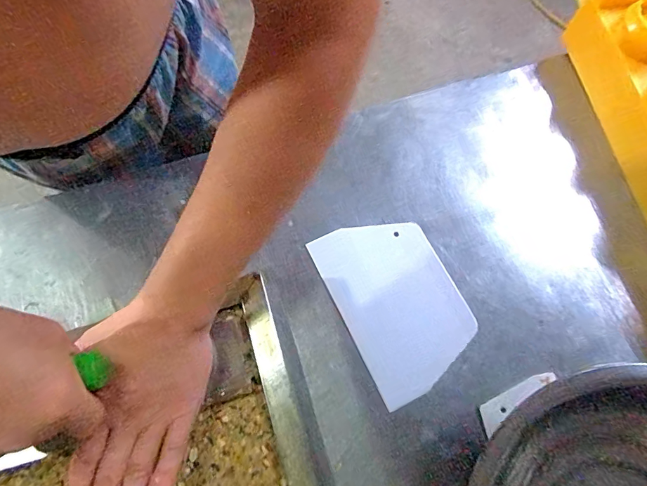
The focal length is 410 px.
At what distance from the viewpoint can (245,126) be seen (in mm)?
299

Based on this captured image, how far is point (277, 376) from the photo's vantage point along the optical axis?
36.9cm

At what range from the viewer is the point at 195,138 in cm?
54.8

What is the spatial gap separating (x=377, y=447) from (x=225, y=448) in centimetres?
14.1

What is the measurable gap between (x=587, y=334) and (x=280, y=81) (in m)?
0.389

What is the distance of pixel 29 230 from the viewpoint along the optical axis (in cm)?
46.6

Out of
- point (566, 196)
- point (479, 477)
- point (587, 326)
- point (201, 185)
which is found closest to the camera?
point (201, 185)

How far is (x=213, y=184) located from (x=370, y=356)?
0.234m

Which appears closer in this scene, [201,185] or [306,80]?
[306,80]

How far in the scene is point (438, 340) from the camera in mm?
423

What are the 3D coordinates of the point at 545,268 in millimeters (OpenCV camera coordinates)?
(246, 28, 452)

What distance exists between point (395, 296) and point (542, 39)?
1672 mm

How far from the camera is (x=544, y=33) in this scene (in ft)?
5.344

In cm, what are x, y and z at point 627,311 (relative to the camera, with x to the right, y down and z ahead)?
(32.0, 7.2, 42.9)

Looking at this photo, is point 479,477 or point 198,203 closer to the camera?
point 198,203

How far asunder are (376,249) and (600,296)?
0.241 metres

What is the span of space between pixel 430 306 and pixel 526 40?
5.521 feet

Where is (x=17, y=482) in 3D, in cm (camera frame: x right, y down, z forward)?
(-25.9, 20.3, 34.3)

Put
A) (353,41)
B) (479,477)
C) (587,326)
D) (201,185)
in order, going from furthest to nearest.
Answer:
(587,326)
(479,477)
(201,185)
(353,41)

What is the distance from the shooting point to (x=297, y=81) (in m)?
0.277

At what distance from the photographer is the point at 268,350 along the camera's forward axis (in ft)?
1.240

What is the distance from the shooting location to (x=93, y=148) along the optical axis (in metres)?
0.452
